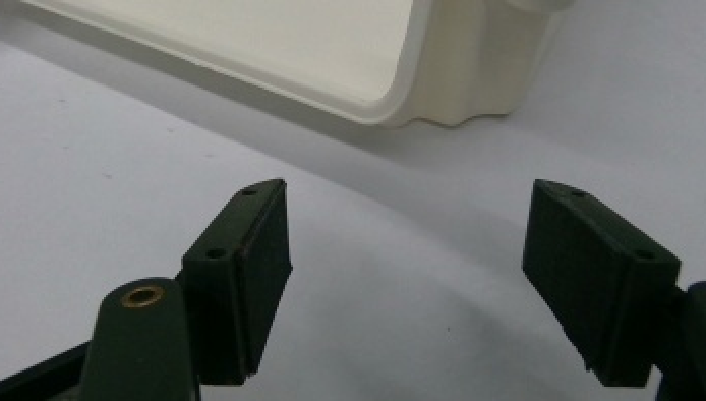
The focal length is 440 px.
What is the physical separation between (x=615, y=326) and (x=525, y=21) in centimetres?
8.8

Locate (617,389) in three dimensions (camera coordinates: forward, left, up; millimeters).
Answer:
(104, -64, -46)

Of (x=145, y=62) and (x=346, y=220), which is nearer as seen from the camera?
(x=346, y=220)

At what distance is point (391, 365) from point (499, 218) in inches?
2.21

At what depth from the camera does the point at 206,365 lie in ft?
0.237

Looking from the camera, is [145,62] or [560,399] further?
[145,62]

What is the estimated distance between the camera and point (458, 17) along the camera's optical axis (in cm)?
11.6

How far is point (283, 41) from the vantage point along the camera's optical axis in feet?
0.649

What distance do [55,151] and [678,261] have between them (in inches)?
7.41

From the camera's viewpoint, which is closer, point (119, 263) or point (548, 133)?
point (119, 263)

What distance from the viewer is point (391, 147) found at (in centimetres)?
15.6

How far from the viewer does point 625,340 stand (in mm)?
68

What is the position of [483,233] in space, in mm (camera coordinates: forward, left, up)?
(133, -40, -10)

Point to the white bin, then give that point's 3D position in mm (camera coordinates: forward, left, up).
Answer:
[275, 21], at (208, 36, 84)

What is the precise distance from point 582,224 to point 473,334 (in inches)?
1.96

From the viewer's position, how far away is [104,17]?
193mm

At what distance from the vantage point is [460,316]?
0.386ft

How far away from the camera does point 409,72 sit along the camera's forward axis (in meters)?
0.117
